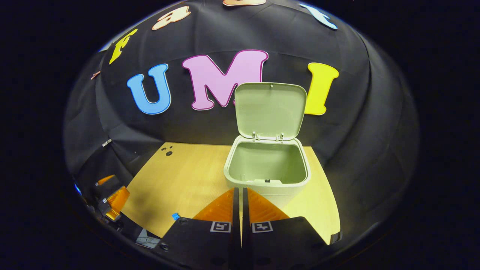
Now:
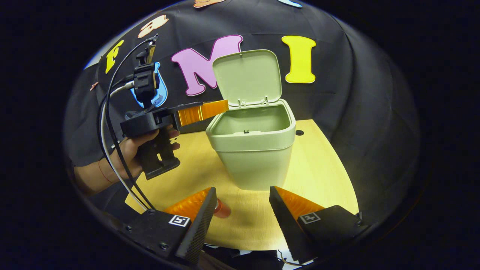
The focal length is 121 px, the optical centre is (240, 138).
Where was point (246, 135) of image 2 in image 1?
[268, 185]
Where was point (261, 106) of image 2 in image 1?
[274, 143]
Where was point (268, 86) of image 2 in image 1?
[287, 124]
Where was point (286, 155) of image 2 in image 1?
[293, 197]
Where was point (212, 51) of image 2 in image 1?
[231, 65]
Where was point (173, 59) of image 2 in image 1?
[184, 64]
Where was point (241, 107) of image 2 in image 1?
[255, 140]
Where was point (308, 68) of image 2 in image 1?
[323, 100]
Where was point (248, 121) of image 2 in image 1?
[257, 153]
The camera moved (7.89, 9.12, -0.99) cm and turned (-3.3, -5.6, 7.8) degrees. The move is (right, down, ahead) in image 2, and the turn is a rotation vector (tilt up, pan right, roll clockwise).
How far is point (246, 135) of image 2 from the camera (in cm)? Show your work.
In image 1: (268, 185)
Lens distortion: too large to triangulate
Estimated depth ≈ 23.3 cm
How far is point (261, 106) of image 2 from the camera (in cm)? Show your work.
In image 1: (274, 143)
Lens distortion: too large to triangulate
Estimated depth ≈ 36.7 cm
